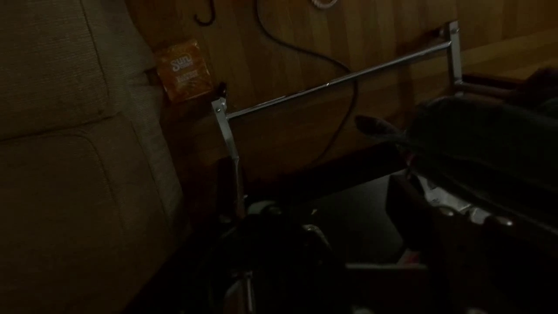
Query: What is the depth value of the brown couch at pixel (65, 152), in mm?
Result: 507 millimeters
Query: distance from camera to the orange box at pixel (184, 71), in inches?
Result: 36.8 inches
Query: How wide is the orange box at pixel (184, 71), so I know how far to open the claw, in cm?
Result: 14.3 centimeters
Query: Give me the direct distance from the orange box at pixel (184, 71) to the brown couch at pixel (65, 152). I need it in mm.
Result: 496 millimeters
